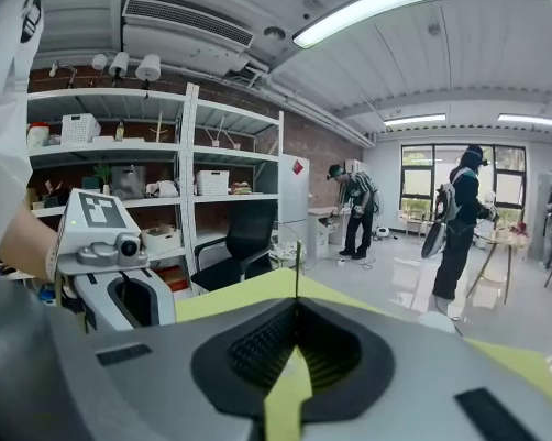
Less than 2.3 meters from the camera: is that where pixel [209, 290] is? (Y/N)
Y
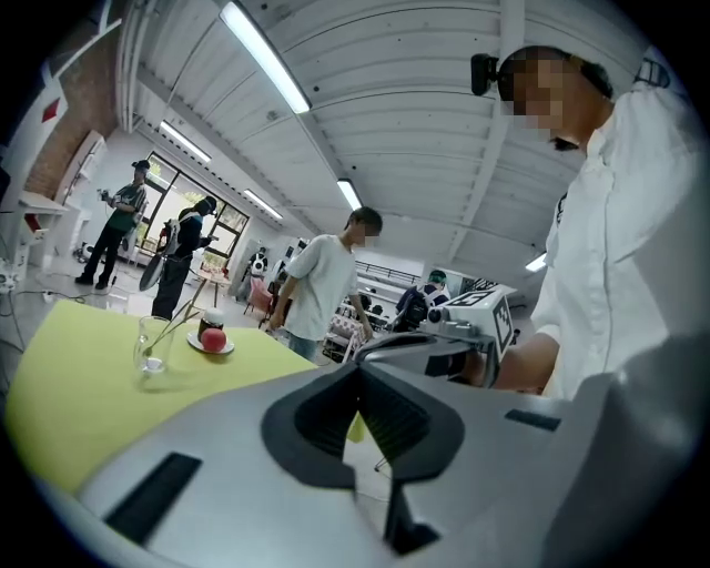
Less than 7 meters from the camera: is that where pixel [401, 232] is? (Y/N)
Y
